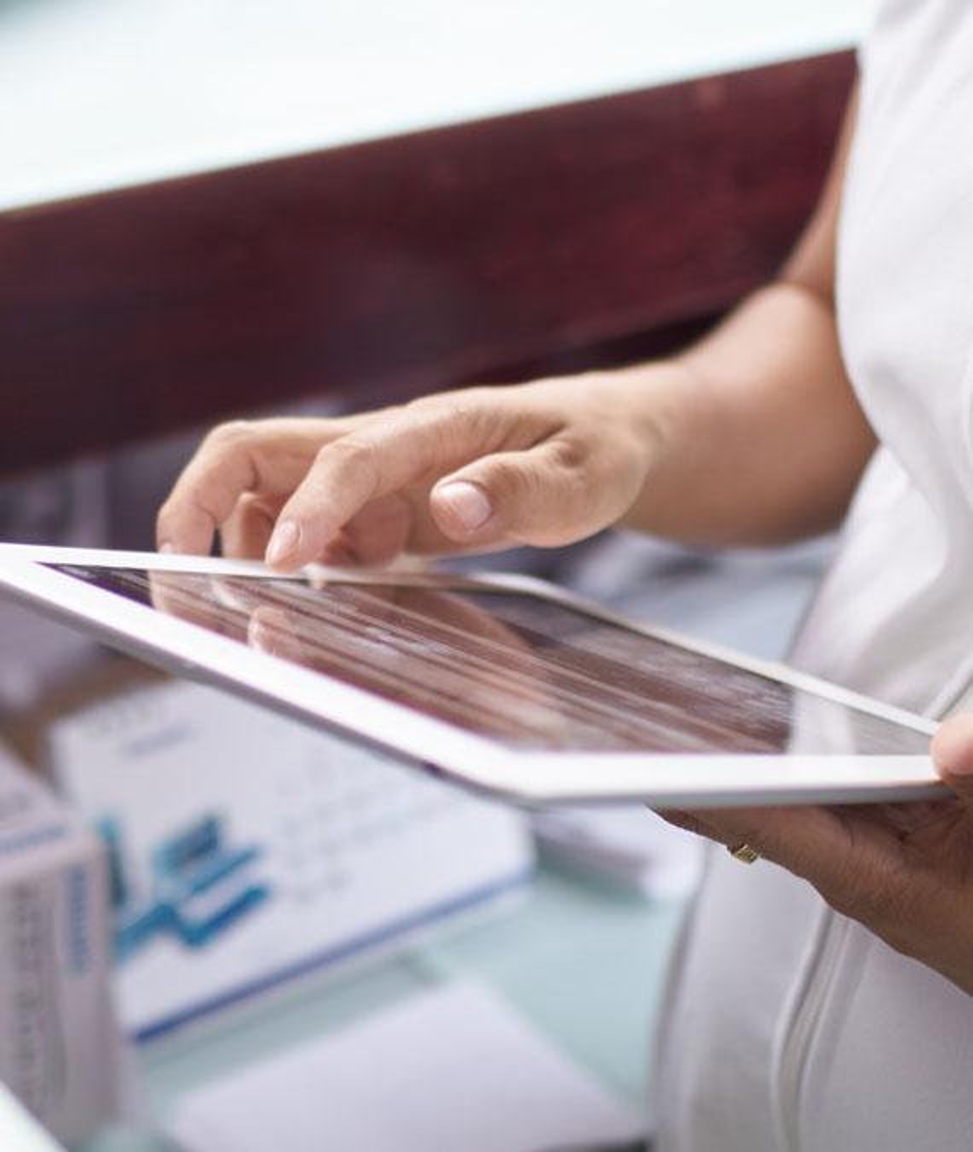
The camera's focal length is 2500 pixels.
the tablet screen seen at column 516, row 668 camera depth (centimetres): 56.0
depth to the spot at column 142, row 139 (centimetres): 76.4
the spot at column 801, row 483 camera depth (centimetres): 74.0
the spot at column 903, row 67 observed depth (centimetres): 65.3
